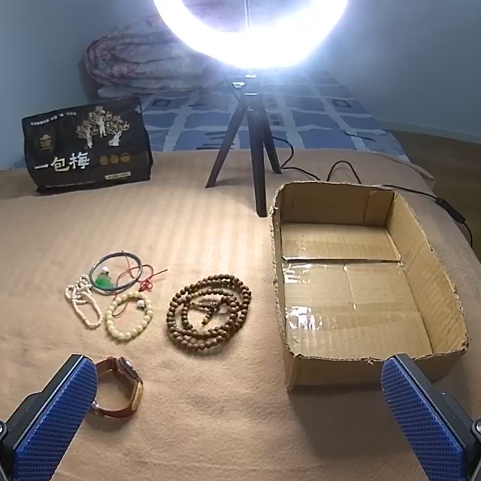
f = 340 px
Suppose wrapping paper unrolled sideways across the frame reached the beads at <208, 313> first and the watch second. Which edge, right or left, did it start at?

right

Would a robot that believes the watch is further left than the beads at <208, 313> in this view be mistaken?

no

Printing this photo line by line beginning at the top, would the watch start printing later than the beads at <208, 313>?

yes

If a horizontal line sweeps down the photo from its top edge, which would it touch first, the watch or the beads at <208, 313>?

the beads

